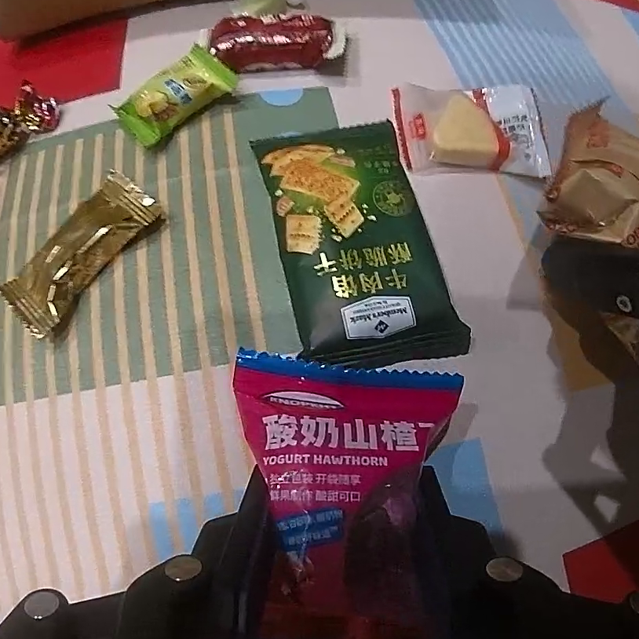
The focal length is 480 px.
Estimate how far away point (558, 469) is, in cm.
14.1
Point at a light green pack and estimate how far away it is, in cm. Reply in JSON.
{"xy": [175, 94], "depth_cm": 14.7}
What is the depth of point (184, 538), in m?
0.124
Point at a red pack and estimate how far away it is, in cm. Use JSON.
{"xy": [271, 39], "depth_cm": 15.7}
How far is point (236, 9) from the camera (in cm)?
17.2
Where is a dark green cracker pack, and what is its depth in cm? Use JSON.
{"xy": [348, 231], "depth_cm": 14.3}
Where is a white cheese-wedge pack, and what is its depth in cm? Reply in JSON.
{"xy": [465, 129], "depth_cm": 16.2}
